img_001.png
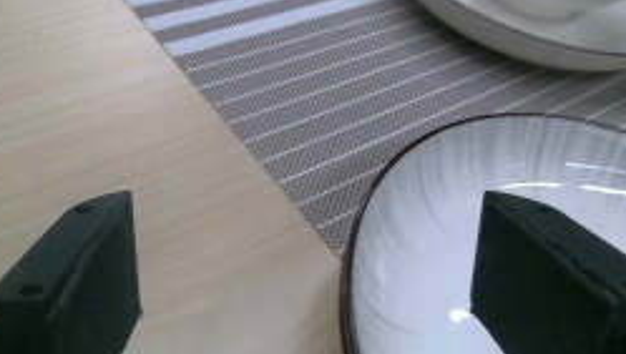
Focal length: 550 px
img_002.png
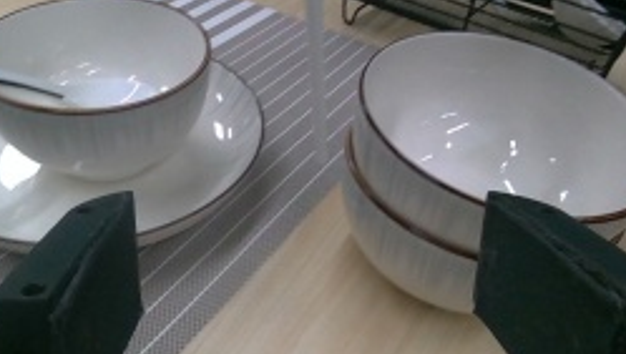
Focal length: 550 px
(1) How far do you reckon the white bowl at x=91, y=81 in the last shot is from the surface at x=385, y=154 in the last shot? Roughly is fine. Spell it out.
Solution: eighteen centimetres
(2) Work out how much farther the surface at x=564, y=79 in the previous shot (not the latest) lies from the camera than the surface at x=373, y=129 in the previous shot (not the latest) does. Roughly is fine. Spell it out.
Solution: six centimetres
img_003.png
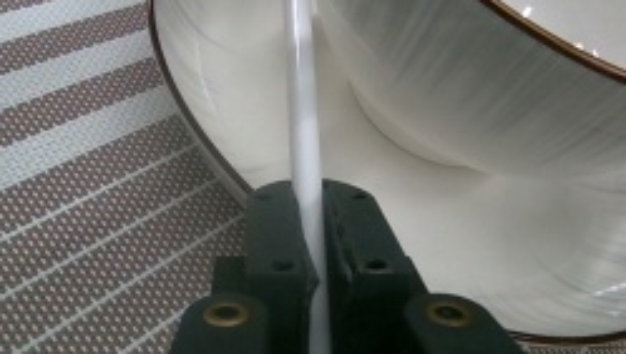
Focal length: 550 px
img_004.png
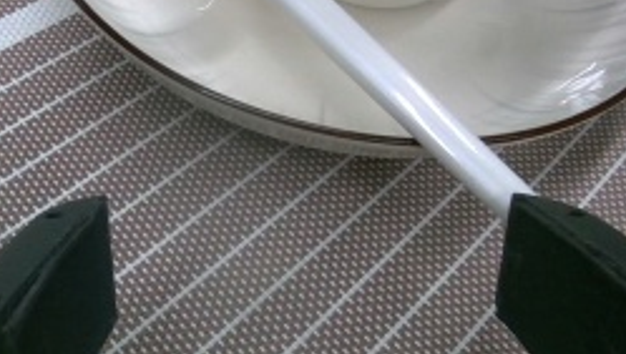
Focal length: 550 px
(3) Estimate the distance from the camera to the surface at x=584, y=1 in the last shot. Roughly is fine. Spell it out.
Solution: seventeen centimetres
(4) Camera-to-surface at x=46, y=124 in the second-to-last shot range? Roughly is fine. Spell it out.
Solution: fourteen centimetres
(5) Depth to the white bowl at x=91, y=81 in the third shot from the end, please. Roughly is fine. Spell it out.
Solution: twenty-nine centimetres
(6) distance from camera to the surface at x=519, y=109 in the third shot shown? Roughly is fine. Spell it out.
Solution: twelve centimetres
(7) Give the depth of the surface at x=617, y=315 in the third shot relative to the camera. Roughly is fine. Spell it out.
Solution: fourteen centimetres
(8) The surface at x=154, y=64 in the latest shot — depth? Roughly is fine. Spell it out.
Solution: eleven centimetres
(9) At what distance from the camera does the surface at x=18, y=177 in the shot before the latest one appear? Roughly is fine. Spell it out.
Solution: thirteen centimetres
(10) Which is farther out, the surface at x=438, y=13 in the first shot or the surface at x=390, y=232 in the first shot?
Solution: the surface at x=438, y=13 in the first shot
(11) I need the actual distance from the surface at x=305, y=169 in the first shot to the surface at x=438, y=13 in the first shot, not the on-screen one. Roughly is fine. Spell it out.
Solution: thirteen centimetres
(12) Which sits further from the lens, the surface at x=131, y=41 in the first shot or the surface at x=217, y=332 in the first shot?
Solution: the surface at x=131, y=41 in the first shot
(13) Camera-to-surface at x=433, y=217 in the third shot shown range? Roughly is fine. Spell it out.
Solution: seventeen centimetres
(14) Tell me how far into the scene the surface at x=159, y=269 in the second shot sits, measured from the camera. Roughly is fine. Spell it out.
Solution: twenty-five centimetres
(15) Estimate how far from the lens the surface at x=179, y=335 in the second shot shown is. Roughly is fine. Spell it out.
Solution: twenty-three centimetres
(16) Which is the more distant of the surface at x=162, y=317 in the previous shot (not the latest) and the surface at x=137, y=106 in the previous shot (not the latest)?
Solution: the surface at x=137, y=106 in the previous shot (not the latest)
